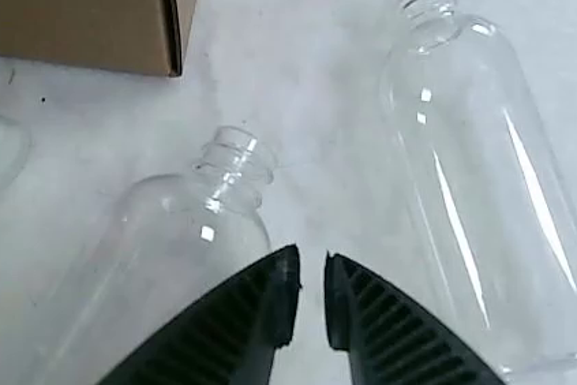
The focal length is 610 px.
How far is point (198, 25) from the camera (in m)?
0.201
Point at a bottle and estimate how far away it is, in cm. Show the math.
Location: (514, 276)
Opposite edges: (397, 0), (550, 366)
Size in pixels = sqrt((550 - 397)**2 + (366 - 0)**2) = 397 px
Physical size ~ 13.1 cm
Depth = focal length * physical size / size in pixels = 610 * 13.1 / 397 = 20.1 cm
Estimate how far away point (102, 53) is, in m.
0.178
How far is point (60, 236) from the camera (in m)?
0.168
